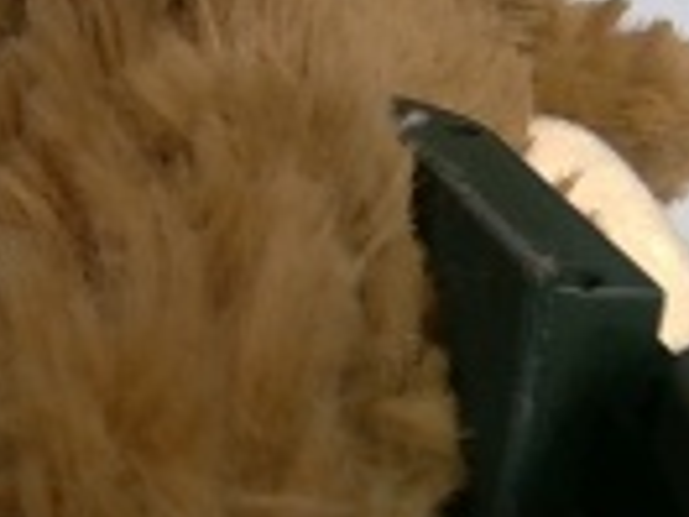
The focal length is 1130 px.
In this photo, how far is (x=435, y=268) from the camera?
88 millimetres

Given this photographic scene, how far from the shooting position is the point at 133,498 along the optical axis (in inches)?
2.83

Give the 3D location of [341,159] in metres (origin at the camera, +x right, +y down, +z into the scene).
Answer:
(0.000, -0.008, 0.090)

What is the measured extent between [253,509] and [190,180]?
0.024 m

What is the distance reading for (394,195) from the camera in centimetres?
9.0

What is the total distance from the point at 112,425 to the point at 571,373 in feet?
0.094

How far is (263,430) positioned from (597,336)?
21mm

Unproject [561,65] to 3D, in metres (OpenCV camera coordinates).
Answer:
(0.031, -0.029, 0.180)

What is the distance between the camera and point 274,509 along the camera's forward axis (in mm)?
74

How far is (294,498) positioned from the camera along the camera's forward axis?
7.4 centimetres

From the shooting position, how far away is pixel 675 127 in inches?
7.27

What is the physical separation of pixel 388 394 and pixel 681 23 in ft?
0.628

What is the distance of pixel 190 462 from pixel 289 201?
2.1 cm

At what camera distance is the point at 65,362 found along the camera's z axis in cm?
7.5

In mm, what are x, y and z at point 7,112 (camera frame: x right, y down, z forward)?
(-26, -11, 84)

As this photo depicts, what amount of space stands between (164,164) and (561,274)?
0.092 ft

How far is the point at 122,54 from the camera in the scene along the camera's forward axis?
0.288 feet

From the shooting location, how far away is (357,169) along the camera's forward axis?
0.295 feet
